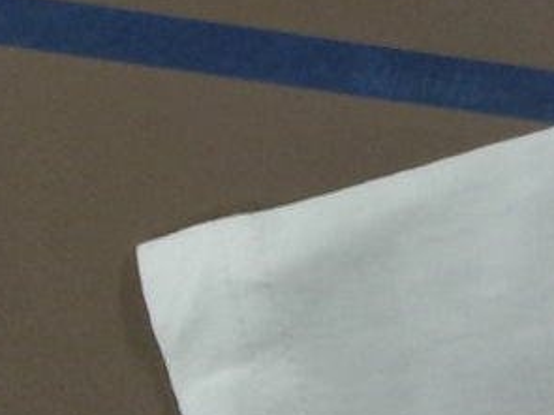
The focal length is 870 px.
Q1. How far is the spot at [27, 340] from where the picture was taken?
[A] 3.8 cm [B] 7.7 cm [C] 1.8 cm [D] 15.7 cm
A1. D

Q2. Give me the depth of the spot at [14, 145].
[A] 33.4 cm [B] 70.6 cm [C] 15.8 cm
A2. C

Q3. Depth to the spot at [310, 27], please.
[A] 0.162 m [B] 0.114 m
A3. A

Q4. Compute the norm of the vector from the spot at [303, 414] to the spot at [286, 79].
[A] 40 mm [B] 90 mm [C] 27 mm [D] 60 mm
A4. D

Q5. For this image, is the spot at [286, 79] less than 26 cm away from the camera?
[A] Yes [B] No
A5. A

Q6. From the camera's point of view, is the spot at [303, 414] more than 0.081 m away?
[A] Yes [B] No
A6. A

